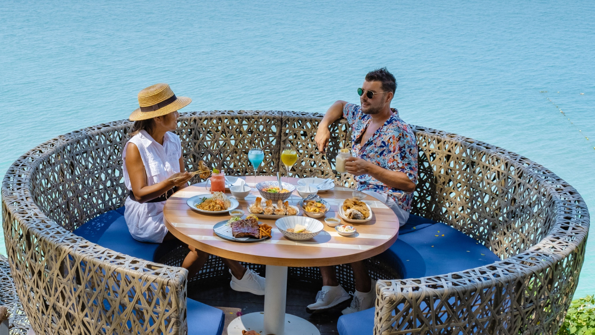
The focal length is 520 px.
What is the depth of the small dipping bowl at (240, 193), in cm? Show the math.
Opposite edges: (229, 189), (250, 189)
True size ≈ 11.2 cm
Size in the image = 250 - 229 = 21 px
Depth = focal length * true size / size in the image = 520 * 11.2 / 21 = 277.3 cm
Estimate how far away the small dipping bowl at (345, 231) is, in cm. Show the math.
Opposite edges: (334, 228), (355, 229)
True size ≈ 9.7 cm
Size in the image = sqrt((355 - 334)^2 + (229 - 228)^2) = 21 px
Depth = focal length * true size / size in the image = 520 * 9.7 / 21 = 240.2 cm
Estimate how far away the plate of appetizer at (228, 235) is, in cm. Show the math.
Opposite edges: (218, 221), (262, 240)
True size ≈ 21.1 cm
Size in the image = sqrt((262 - 218)^2 + (240 - 221)^2) = 48 px
Depth = focal length * true size / size in the image = 520 * 21.1 / 48 = 228.6 cm
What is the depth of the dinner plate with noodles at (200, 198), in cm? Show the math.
Opposite edges: (186, 200), (237, 206)
True size ≈ 25.9 cm
Size in the image = sqrt((237 - 186)^2 + (206 - 200)^2) = 51 px
Depth = focal length * true size / size in the image = 520 * 25.9 / 51 = 264.1 cm
